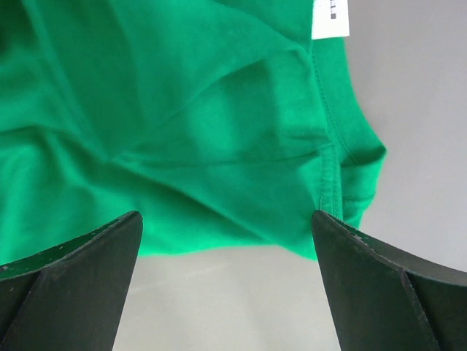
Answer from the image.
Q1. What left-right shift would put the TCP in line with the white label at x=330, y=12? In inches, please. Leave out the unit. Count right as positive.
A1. +2

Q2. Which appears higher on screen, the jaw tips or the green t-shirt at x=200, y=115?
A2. the green t-shirt at x=200, y=115

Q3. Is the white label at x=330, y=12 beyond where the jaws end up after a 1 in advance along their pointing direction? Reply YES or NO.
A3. YES

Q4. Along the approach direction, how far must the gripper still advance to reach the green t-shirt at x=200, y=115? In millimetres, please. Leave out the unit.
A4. 31

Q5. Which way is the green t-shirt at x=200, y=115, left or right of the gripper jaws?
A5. left

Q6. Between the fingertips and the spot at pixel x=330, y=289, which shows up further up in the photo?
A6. the fingertips

